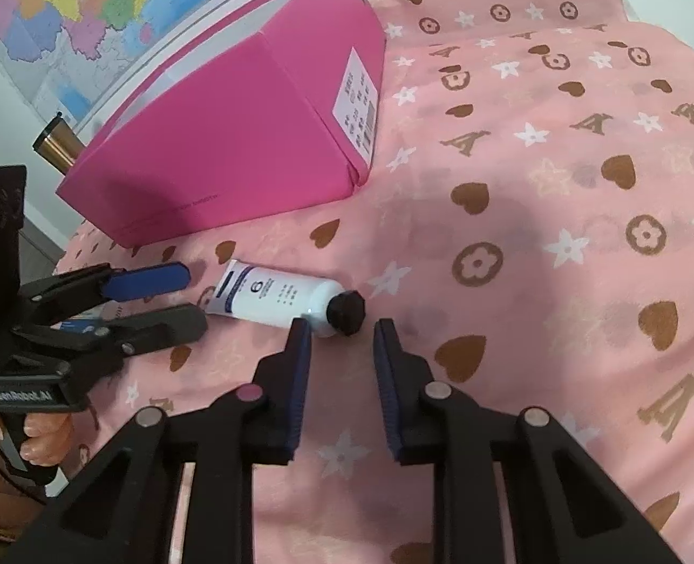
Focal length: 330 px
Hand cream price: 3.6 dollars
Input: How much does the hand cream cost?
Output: 3.6 dollars
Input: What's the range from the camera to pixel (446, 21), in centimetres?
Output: approximately 24.9 cm
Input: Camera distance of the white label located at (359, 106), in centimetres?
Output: approximately 18.0 cm
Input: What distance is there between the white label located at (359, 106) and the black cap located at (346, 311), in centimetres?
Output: approximately 12.8 cm
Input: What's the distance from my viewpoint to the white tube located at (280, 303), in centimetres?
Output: approximately 14.1 cm
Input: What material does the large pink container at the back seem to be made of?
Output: Cardboard
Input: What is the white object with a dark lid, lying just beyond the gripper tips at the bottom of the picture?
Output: Tube
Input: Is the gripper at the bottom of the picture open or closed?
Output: The gripper is open.
